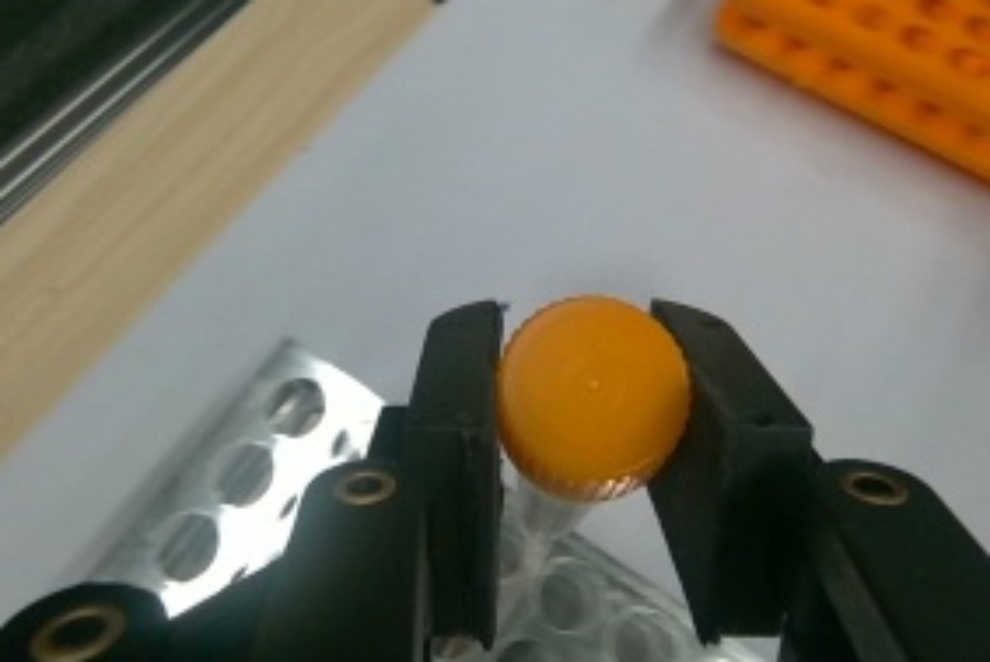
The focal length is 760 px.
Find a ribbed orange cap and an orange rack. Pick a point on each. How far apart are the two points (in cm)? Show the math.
Ribbed orange cap: at (592, 373), depth ≈ 8.0 cm
Orange rack: at (893, 5), depth ≈ 33.2 cm
Offset in the image plane ≈ 21.6 cm
Depth offset = 33.2 - 8.0 = 25.2 cm
Straight-line distance = √(offset in the image plane² + depth offset²) = √(21.6² + 25.2²) = 33.2 cm
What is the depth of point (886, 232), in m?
0.341
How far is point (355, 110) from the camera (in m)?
0.356
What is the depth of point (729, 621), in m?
0.078
